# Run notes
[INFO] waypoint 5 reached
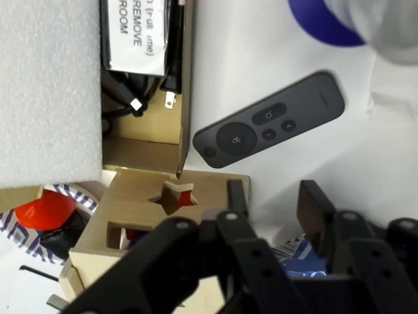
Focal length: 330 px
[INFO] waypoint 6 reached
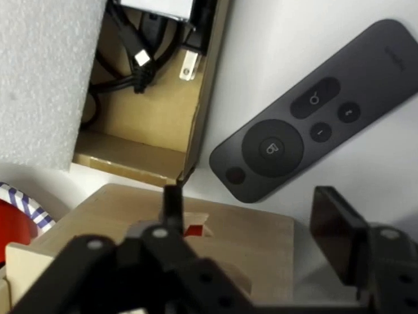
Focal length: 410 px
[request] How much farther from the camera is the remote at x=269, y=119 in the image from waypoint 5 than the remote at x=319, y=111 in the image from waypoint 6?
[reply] 1.7 inches
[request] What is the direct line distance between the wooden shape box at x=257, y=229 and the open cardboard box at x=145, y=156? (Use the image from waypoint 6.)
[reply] About 3.5 inches
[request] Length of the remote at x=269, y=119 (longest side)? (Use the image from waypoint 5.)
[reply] About 5.5 inches
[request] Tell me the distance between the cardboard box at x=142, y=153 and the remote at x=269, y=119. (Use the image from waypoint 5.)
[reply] About 4.9 inches
